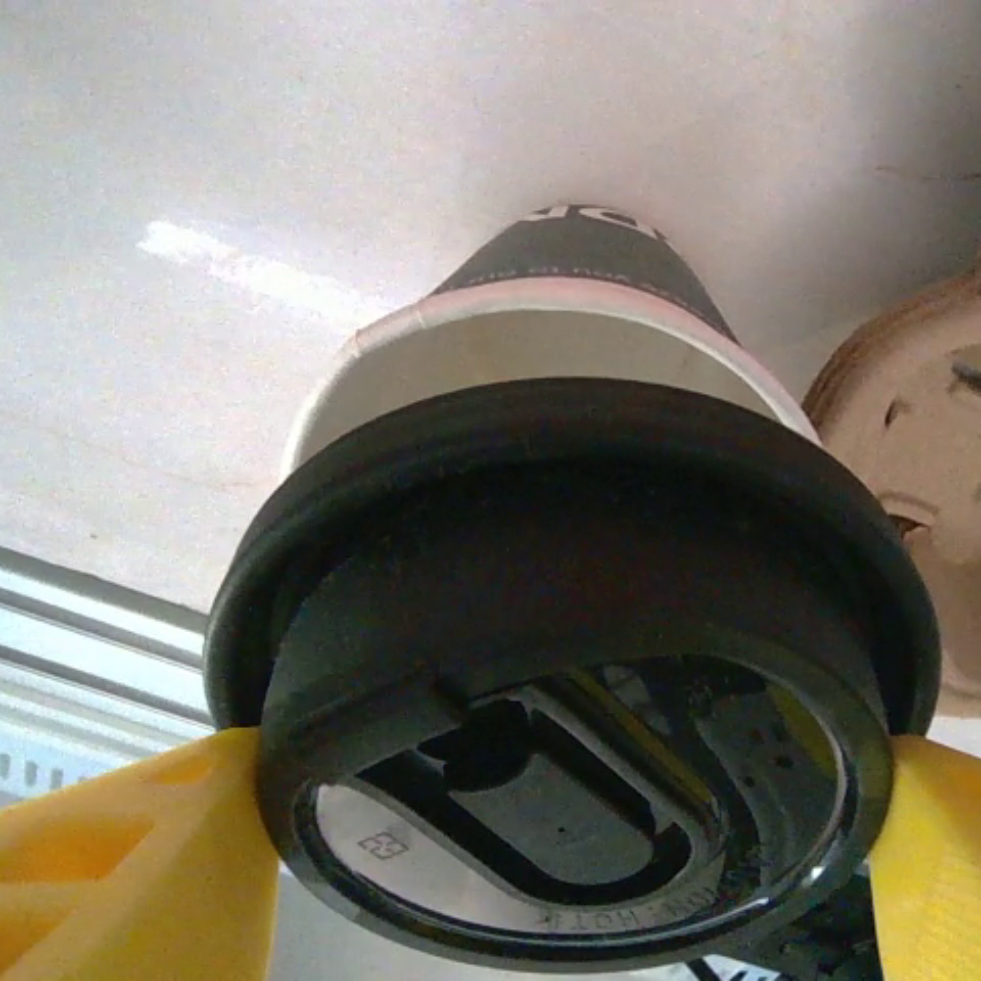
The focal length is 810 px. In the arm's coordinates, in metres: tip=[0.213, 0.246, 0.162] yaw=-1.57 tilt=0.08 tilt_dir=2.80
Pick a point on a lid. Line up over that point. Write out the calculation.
Lid: pixel (573, 716)
Going straight down, the gripper lands at: (580, 777)
Offset right in the picture: about -0.001 m
Offset up in the picture: about 0.018 m
Picture right, in the arm's axes = (cos(yaw), sin(yaw)) = (cos(-1.57), sin(-1.57)) = (0.001, -1.000)
Picture up, in the arm's axes = (-sin(yaw), cos(yaw)) = (1.000, 0.001)
Move = offset right * picture right + offset up * picture up = -0.001 * (0.001, -1.000) + 0.018 * (1.000, 0.001) = (0.018, 0.001) m
Goal = tip + move = (0.213, 0.246) + (0.018, 0.001) = (0.231, 0.247) m
Length of the move = sqrt(0.018^2 + 0.001^2) = 0.018 m
Already lined up (within 0.02 m)? 0.018 < 0.02, so yes
